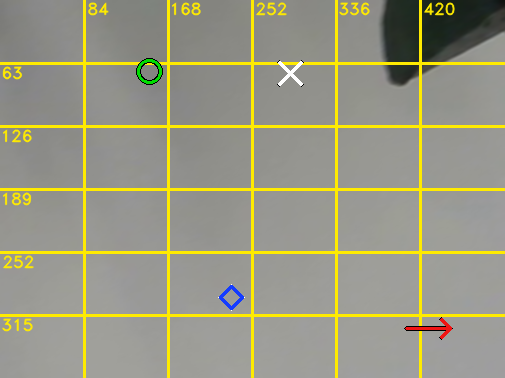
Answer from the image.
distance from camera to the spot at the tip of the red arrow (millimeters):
313
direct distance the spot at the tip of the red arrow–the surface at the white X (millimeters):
119
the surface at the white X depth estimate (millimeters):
264
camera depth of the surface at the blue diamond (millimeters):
280
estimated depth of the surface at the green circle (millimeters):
249
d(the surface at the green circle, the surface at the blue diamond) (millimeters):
85
